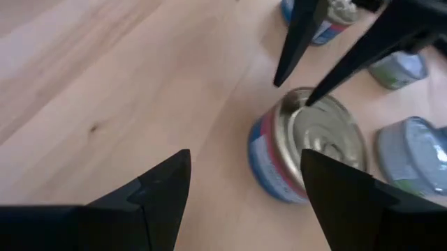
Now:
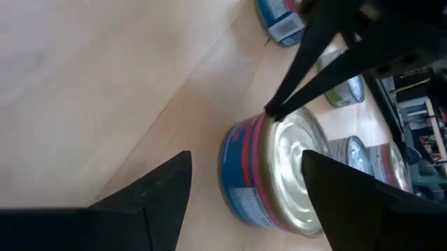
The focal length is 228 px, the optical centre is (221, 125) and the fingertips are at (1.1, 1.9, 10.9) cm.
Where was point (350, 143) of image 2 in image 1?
[409, 125]
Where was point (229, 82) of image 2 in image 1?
[267, 90]
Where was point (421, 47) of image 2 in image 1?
[425, 23]
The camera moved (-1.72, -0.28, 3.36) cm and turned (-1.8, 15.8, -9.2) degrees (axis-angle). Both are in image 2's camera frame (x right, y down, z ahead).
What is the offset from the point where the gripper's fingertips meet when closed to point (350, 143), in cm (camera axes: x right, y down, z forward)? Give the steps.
In image 1: (409, 125)
Lens distortion: small
With the camera's turn undone = (409, 125) rotated by (1.8, -15.8, 9.2) degrees = (320, 139)
Shift in x = 320 - 350 = -30 px
Pixels from centre = 320 - 221 = 99 px
Depth = (focal length * move right - pixels from centre * move ahead) / shift = (228 * (-1.72) - 99 * 3.36) / (-30) = (-392.16 - 332.64) / (-30) = -724.8 / (-30) = 24.2 cm
Right of the camera = (x - centre x) * depth / focal length = (350 - 221) * 24.2 / 228 = 13.7 cm
Down from the camera = (y - centre y) * depth / focal length = (143 - 125) * 24.2 / 228 = 1.9 cm
From the fingertips = (right, down, depth) - fingertips = (13.7, 1.9, 24.2) - (1.1, 1.9, 10.9) = (12.6, 0.0, 13.3) cm
If I closed now, would that point be between the fingertips? no
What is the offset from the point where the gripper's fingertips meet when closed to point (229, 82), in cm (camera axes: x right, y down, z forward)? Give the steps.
In image 1: (267, 90)
Lens distortion: small
With the camera's turn undone = (267, 90) rotated by (1.8, -15.8, 9.2) degrees = (209, 86)
Shift in x = 209 - 229 = -20 px
Pixels from centre = 209 - 221 = -12 px
Depth = (focal length * move right - pixels from centre * move ahead) / shift = (228 * (-1.72) - (-12) * 3.36) / (-20) = (-392.16 - (-40.32)) / (-20) = -351.84 / (-20) = 17.6 cm
Right of the camera = (x - centre x) * depth / focal length = (229 - 221) * 17.6 / 228 = 0.6 cm
Down from the camera = (y - centre y) * depth / focal length = (82 - 125) * 17.6 / 228 = -3.3 cm
From the fingertips = (right, down, depth) - fingertips = (0.6, -3.3, 17.6) - (1.1, 1.9, 10.9) = (-0.5, -5.2, 6.7) cm
If I closed now, would that point be between the fingertips? no
